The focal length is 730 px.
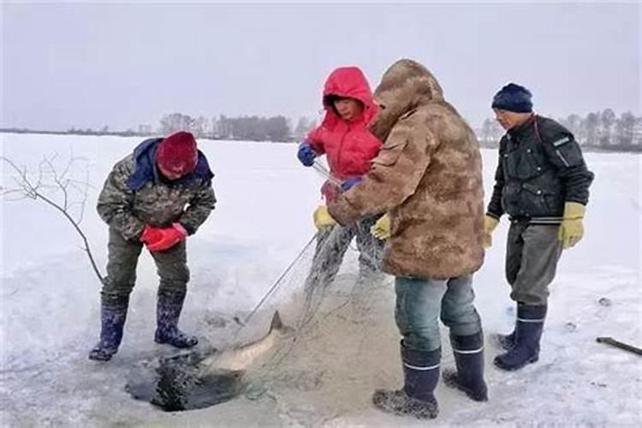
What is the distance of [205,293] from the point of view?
5.14 metres

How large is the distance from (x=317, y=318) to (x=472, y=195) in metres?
1.26

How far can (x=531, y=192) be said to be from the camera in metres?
4.02

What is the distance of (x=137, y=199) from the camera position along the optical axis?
3.99 meters

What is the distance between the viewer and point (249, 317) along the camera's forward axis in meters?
4.30

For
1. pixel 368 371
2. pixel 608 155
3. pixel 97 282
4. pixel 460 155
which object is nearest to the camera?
pixel 460 155

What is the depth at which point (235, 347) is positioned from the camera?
3961 millimetres

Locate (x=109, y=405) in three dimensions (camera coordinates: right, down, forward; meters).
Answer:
(-0.99, 0.90, 3.41)

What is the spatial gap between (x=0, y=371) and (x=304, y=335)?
1601 mm

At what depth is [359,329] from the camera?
4156mm

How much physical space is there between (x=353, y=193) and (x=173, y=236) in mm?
1411

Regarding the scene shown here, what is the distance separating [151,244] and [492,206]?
2090 millimetres

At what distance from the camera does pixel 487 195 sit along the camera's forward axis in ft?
32.9

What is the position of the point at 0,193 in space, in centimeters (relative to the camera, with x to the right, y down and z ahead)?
(-287, -19, 650)

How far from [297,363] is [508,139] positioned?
5.72 feet

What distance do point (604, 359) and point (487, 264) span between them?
217 cm

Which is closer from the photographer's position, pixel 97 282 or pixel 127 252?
pixel 127 252

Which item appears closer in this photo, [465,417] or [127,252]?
[465,417]

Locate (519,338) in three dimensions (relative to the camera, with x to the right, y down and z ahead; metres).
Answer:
(1.11, 0.70, 4.07)

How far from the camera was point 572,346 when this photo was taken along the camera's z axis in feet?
14.2

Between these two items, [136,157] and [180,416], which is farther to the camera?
[136,157]

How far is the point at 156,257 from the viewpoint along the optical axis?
13.9 feet

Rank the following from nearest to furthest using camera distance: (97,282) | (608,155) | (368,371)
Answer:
(368,371) → (97,282) → (608,155)
